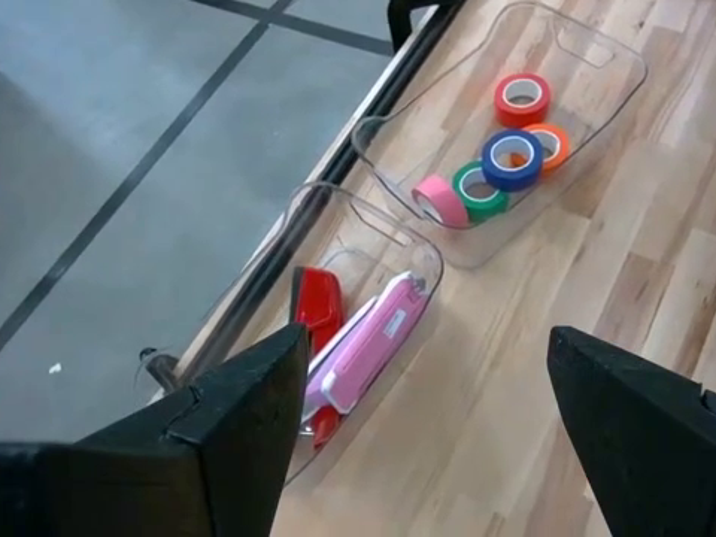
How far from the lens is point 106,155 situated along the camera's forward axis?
2.04 meters

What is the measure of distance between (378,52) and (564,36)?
143.6 centimetres

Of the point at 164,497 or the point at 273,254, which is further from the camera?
the point at 273,254

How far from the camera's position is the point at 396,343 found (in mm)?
408

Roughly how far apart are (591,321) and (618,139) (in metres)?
0.22

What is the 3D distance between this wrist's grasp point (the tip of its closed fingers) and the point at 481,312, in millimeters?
378

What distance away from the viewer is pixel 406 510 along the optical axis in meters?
0.41

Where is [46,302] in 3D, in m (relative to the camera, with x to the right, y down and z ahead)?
(-1.107, 0.120, 1.777)

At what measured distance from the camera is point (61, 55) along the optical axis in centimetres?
244.1

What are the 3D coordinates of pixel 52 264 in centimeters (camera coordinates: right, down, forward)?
(-113.0, -1.4, 185.0)

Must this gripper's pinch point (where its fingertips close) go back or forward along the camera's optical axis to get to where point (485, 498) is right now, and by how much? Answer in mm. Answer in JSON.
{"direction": "forward", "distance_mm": 291}

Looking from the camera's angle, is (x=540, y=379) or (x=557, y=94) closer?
(x=540, y=379)

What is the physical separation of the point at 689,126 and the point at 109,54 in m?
2.56

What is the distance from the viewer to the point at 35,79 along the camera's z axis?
2.40 meters

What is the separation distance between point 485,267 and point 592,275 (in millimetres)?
104

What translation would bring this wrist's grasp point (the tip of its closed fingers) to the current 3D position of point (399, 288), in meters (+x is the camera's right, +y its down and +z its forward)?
(0.021, -0.002, 0.331)

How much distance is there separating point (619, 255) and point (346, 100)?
1.54 metres

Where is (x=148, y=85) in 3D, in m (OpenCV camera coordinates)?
(-0.920, -0.806, 2.180)

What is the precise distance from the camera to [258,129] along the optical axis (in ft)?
6.18

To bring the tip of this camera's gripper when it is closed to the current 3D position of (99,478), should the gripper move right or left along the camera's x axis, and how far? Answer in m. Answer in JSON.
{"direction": "left", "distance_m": 0.038}

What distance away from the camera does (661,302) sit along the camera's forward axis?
431mm

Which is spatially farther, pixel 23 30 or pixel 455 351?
pixel 23 30

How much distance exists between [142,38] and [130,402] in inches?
69.28

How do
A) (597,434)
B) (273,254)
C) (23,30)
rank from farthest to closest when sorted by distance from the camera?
(23,30)
(273,254)
(597,434)

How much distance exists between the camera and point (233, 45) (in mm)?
2159

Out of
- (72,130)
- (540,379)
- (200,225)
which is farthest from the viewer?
(72,130)

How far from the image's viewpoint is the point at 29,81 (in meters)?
2.40
